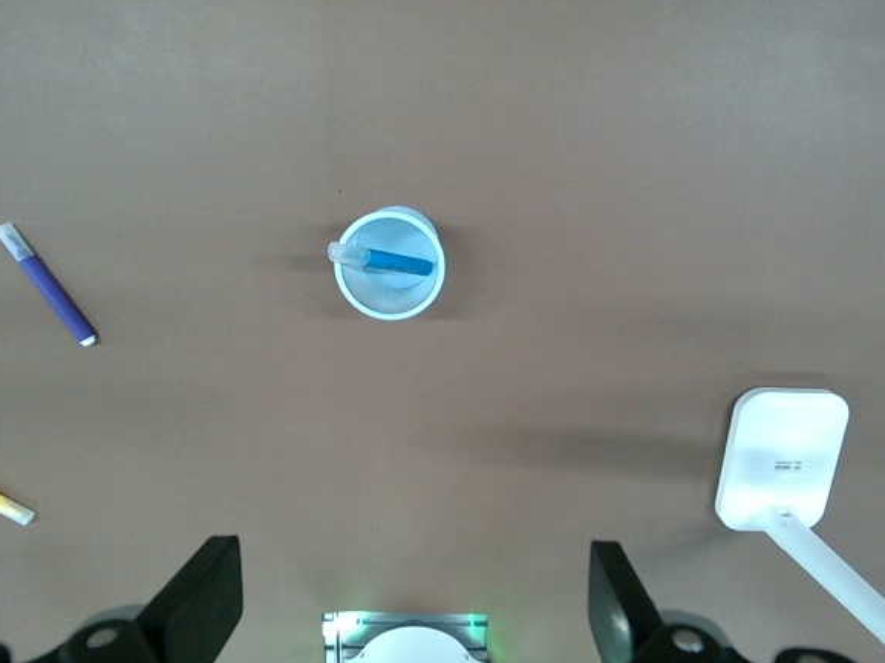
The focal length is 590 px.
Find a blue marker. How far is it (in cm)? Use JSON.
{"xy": [29, 261], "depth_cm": 56.1}
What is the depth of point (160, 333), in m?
0.59
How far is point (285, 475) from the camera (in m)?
0.64
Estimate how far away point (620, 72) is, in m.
0.53
